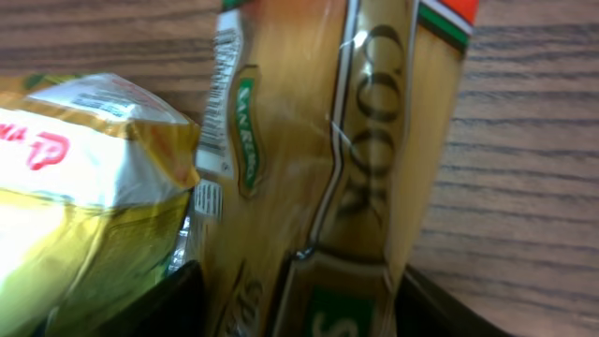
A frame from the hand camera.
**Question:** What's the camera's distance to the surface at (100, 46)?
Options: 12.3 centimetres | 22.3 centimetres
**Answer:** 12.3 centimetres

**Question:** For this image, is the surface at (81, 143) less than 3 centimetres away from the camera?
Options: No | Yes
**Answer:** No

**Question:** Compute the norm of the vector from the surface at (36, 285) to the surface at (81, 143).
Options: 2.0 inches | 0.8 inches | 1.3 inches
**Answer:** 1.3 inches

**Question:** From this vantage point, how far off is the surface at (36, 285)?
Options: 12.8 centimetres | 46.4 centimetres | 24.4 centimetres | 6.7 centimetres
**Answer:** 6.7 centimetres

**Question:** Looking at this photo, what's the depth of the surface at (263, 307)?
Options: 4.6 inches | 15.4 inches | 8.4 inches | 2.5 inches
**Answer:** 2.5 inches

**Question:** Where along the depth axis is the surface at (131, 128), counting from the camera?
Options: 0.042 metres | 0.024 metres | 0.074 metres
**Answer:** 0.074 metres

